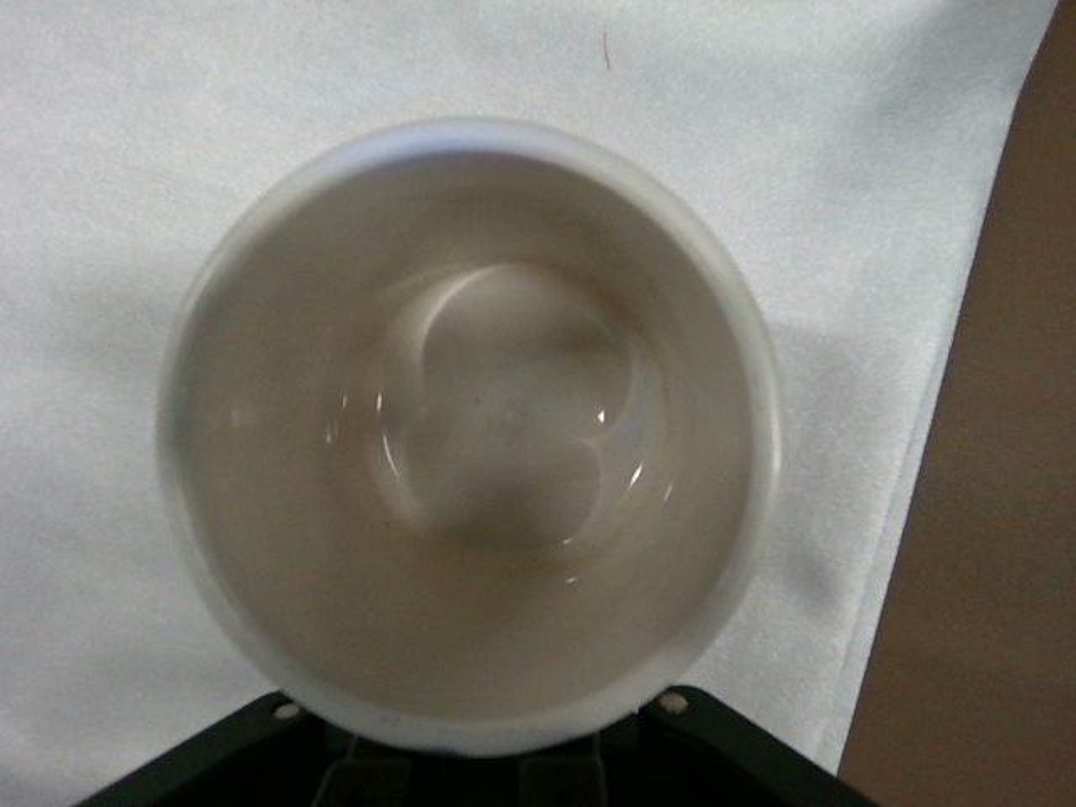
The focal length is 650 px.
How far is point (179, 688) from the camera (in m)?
0.197
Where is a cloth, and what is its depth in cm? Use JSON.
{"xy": [831, 133], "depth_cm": 18.1}
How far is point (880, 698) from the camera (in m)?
0.190
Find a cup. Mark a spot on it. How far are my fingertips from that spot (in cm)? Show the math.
Where the fingertips would meet: pixel (498, 643), depth ≈ 16.4 cm
Cup: pixel (468, 424), depth ≈ 17.8 cm
Ahead = object depth - fingertip depth = 17.8 - 16.4 = 1.4 cm
Right of the fingertips ≈ -0.9 cm
Down from the fingertips ≈ -5.5 cm
Straight-line distance = √(ahead² + right² + down²) = √(1.4² + (-0.9)² + (-5.5)²) = 5.7 cm
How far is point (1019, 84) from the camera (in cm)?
17.8
